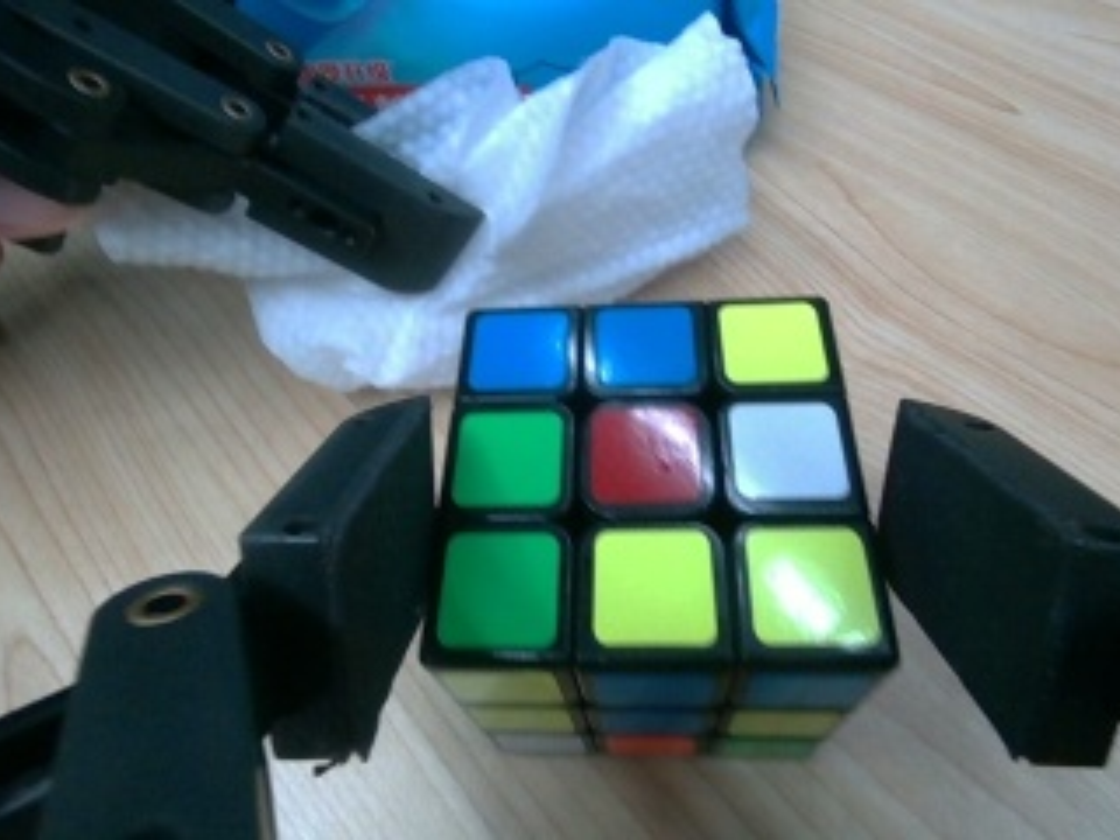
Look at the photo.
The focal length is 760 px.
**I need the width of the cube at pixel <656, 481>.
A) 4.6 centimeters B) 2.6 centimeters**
A

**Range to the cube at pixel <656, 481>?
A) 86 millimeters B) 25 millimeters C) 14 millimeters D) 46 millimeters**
A

